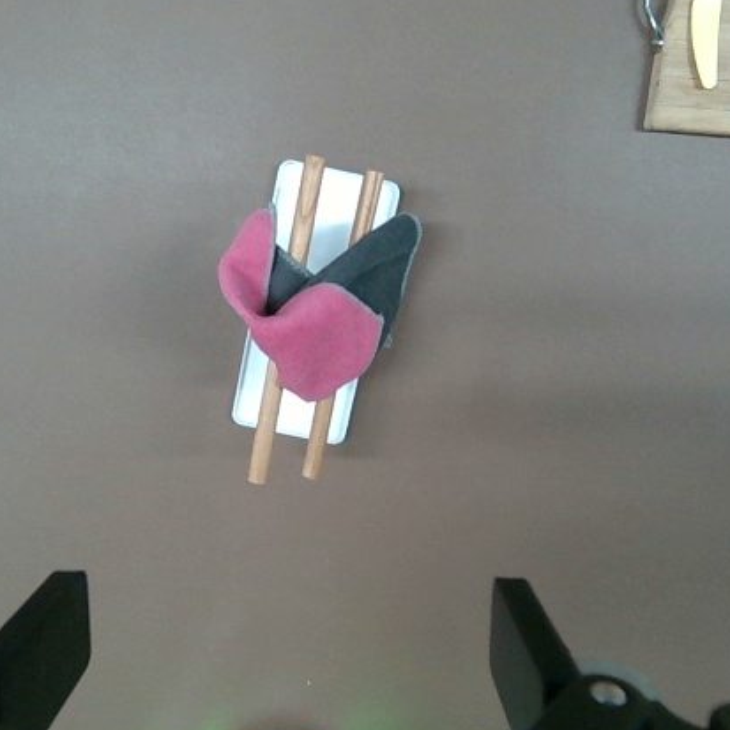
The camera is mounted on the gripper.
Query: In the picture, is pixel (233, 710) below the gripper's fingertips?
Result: yes
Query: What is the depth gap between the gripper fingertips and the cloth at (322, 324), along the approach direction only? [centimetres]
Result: 30.2
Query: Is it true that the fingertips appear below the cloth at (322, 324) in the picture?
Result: yes
